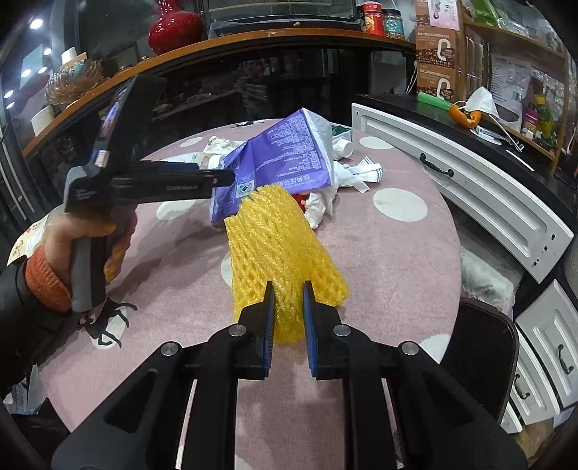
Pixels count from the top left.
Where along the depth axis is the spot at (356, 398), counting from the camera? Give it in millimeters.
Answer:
Approximately 45 mm.
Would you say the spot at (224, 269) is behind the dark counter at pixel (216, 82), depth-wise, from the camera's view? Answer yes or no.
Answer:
No.
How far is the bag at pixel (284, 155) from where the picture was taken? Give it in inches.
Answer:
Maybe 9 in.
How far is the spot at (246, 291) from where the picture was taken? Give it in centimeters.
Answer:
About 12 cm.
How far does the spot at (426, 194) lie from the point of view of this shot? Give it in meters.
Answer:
Its depth is about 0.26 m.
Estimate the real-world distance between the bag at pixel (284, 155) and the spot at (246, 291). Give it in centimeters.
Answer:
I'd say 15 cm.
